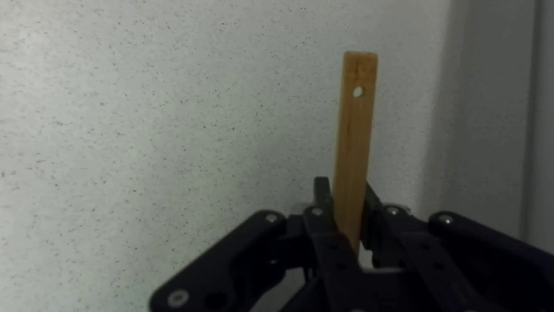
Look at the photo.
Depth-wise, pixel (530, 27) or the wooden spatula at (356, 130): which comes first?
wooden spatula at (356, 130)
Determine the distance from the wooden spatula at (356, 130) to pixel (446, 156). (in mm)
367
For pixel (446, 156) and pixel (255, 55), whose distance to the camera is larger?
pixel (446, 156)
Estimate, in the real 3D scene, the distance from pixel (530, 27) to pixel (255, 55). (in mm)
401
